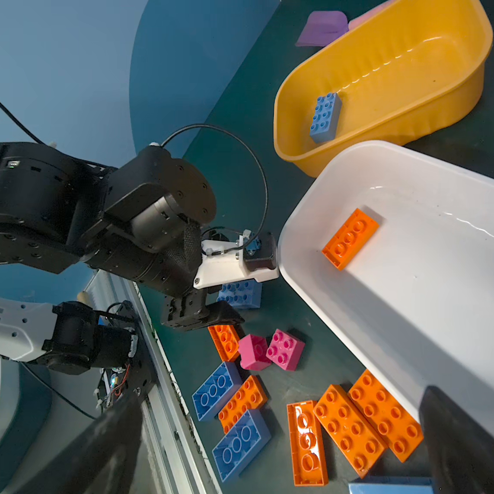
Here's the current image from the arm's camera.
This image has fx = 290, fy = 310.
If you stood facing the lens, would the blue lego at (244, 440) be on your right compared to the blue brick at (328, 105)? Answer: yes
With y growing downward, would a filter keeping objects whose y is greater than the y of the blue brick at (328, 105) keep the blue lego at (244, 440)? Answer: yes
In the camera's view, which direction should the gripper travel to get farther from the blue brick at (328, 105), right or left? Answer: left
If a printed copy of the photo were rotated by 180 degrees once, where would the yellow plastic tub at (403, 67) be, left or right? Answer: left
If y counts upward from the bottom of the image, does max(y of the pink brick at (285, 348), y of the blue brick at (328, 105)) equal the y of the pink brick at (285, 348)? Answer: no
